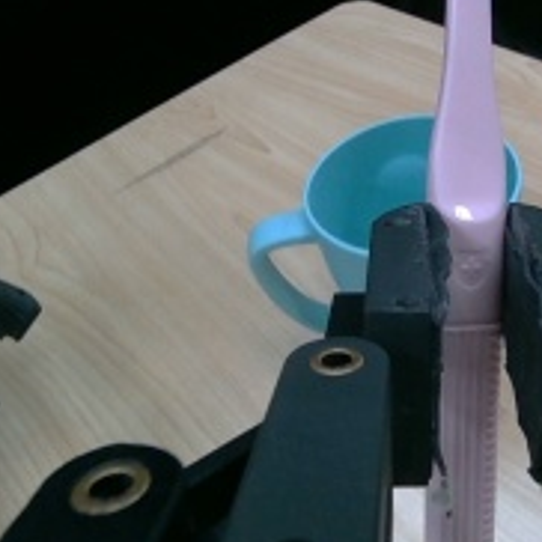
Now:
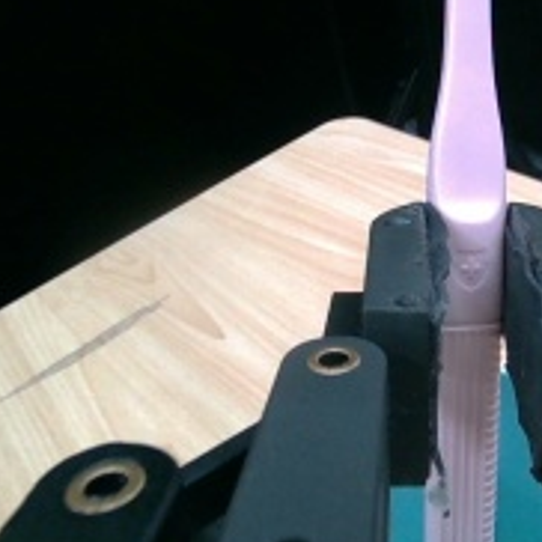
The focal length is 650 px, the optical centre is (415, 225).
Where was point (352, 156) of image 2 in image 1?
[361, 30]
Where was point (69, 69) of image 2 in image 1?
out of view
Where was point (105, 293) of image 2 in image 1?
[180, 126]
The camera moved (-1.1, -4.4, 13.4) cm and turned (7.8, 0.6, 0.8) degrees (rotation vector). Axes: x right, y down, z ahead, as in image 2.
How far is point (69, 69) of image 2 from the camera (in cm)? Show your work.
Match in image 1: out of view, so can't triangulate
Depth by eye ≈ 78.8 cm
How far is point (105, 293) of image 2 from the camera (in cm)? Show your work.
Match in image 1: (180, 126)
Lens distortion: small
Corrected for the turn = (180, 126) rotated by (-7.8, -0.6, -0.8) degrees = (174, 218)
Parallax in y = 218 − 293 = -75 px
Pixels from centre = 218 − 225 = -7 px
Depth = (focal length × move down − pixels from centre × move ahead) ÷ parallax = (650 × (-4.4) − (-7) × 13.4) ÷ (-75) = (-2860 − (-93.8)) ÷ (-75) = -2766.2 ÷ (-75) = 36.9 cm
